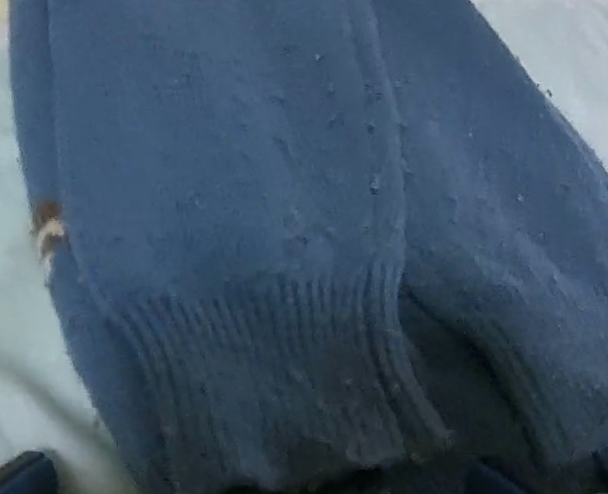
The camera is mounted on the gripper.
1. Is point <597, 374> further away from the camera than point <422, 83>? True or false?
False
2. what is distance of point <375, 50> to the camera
Approximately 23.0 cm
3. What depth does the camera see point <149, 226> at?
Approximately 16.7 cm
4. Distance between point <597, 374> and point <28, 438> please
Approximately 15.8 cm
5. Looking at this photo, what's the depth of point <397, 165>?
Approximately 19.7 cm
